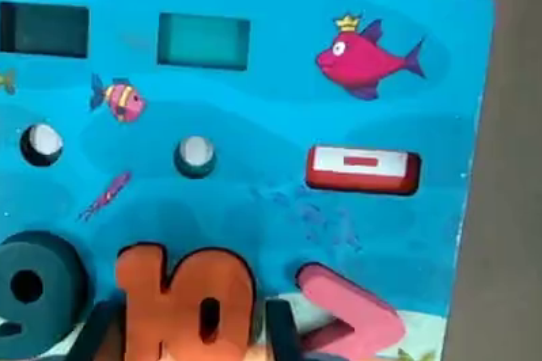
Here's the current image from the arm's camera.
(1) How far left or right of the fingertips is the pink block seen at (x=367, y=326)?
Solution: right by 2 inches
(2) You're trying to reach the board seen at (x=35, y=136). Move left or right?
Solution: left
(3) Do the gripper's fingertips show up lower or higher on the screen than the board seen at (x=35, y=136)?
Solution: lower
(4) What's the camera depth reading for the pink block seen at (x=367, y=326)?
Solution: 6 inches
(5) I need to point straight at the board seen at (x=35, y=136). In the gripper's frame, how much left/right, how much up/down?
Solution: left by 2 inches, up by 2 inches
